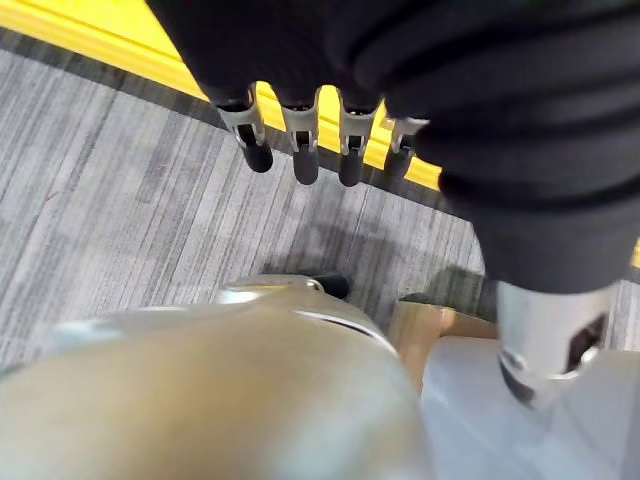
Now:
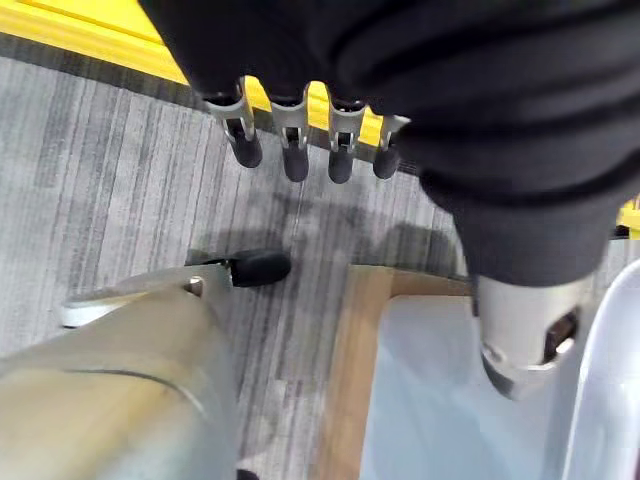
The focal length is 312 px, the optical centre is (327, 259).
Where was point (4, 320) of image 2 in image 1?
[89, 311]
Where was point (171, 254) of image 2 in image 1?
[235, 271]
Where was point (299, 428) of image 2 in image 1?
hidden
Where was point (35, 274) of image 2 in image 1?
[122, 275]
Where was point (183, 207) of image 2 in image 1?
[252, 230]
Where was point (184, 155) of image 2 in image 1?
[259, 186]
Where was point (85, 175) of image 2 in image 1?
[176, 196]
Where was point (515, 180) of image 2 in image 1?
on the gripper
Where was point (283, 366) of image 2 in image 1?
hidden
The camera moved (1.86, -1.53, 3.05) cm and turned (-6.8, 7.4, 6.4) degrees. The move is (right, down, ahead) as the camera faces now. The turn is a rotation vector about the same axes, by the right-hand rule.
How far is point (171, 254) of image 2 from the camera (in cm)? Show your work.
Match in image 1: (235, 271)
Lens distortion: small
Corrected for the turn = (235, 271) rotated by (6.8, -7.4, -6.4) degrees = (189, 247)
Parallax in x = 189 - 171 = 18 px
Pixels from centre = 189 - 327 = -138 px
Depth = (focal length * move right - pixels from centre * move ahead) / parallax = (312 * 1.86 - (-138) * 3.05) / 18 = (580.32 - (-420.9)) / 18 = 1001.22 / 18 = 55.6 cm
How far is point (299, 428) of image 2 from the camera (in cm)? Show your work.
Match in image 1: hidden, so can't triangulate
Depth by eye: about 61.9 cm
